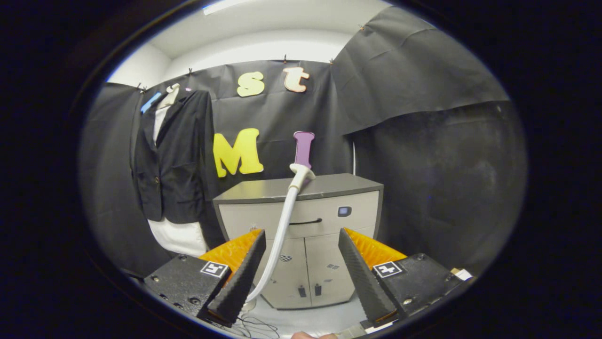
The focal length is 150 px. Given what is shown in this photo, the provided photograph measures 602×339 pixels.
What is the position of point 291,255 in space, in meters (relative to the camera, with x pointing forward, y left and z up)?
(0.453, 0.049, -0.340)

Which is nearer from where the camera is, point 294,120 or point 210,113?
point 210,113

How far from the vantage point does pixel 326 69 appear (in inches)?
37.83

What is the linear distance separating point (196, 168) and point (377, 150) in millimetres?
869

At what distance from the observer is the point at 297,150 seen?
1.013 metres

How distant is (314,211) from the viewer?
0.428 meters

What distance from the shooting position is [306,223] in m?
0.434

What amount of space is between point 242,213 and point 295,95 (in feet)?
3.063

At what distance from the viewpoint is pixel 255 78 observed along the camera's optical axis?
2.854 feet

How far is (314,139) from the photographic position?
1035 mm

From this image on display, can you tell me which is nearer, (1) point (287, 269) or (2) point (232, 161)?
(1) point (287, 269)

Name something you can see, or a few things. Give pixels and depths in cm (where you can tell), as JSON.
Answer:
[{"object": "cabinet", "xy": [301, 226], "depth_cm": 43.4}, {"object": "smooth glossy plastic hose", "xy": [282, 226], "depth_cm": 35.7}, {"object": "dark matt cloth jacket", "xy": [174, 156]}]

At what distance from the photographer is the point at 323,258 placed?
1.513ft

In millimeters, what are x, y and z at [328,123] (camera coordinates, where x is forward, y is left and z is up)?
(1015, -160, 391)

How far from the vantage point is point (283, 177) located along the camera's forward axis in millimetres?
1007

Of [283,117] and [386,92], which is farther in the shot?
[283,117]

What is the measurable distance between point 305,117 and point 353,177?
0.603m

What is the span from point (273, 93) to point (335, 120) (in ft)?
1.610
